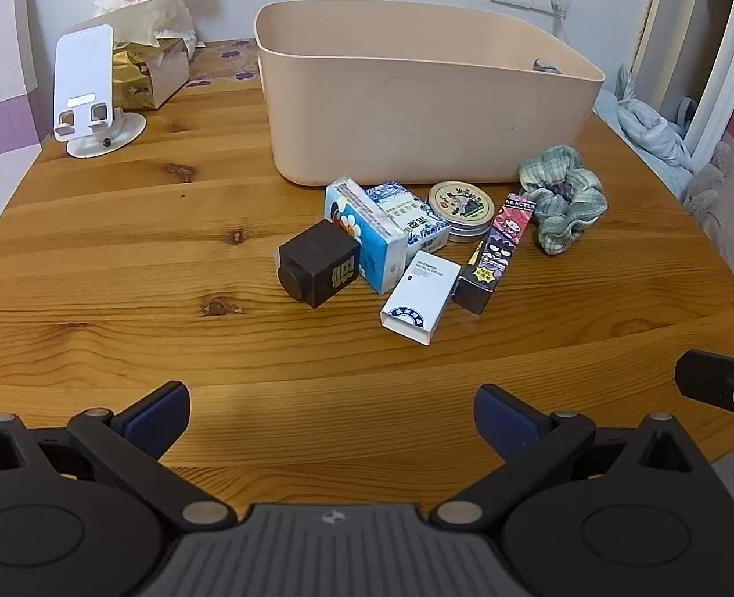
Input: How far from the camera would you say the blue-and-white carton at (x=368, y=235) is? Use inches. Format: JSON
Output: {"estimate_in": 10.1}
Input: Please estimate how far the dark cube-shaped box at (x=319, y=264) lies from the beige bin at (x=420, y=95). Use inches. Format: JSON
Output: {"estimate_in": 5.5}
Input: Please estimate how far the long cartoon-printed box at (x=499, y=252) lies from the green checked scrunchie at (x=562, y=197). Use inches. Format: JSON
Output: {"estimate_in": 3.7}
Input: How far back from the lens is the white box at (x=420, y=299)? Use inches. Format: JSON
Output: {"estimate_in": 10.4}
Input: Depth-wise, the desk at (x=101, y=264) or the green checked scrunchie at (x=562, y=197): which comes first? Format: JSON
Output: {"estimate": "desk"}
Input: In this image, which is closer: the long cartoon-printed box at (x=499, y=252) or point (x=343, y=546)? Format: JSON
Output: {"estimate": "point (x=343, y=546)"}
